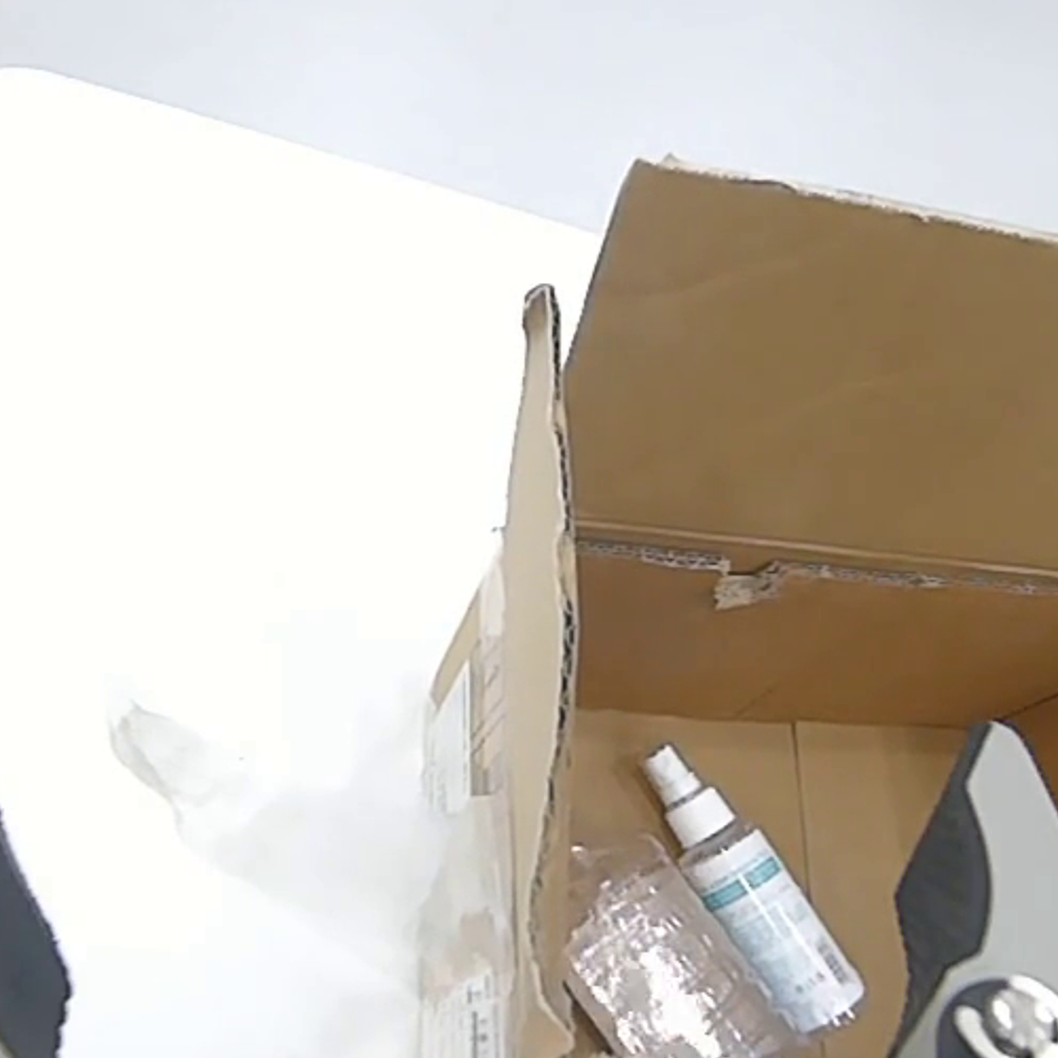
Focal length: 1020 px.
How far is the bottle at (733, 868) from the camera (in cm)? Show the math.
Real span ≈ 13.8 cm
Endpoints: (652, 752), (840, 1020)
Apparent span = √((840 - 652)² + (1020 - 752)²) = 327 px
Distance from the camera = focal length · real span / apparent span = 1020 · 13.8 / 327 = 43.0 cm
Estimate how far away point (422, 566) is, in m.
0.492
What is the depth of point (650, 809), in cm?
47.4
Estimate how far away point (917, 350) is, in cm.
29.4
